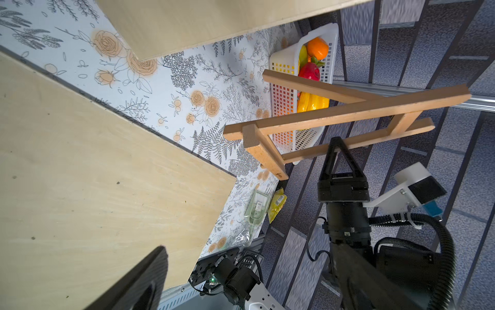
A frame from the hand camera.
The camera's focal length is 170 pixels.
Is the easel at x=335, y=112 beyond where the jaws end up after a 60 millimetres advance along their pointing direction? Yes
how far to strafe and how far to raise or lower to aim at the easel at x=335, y=112 93 millimetres right, 40 millimetres up
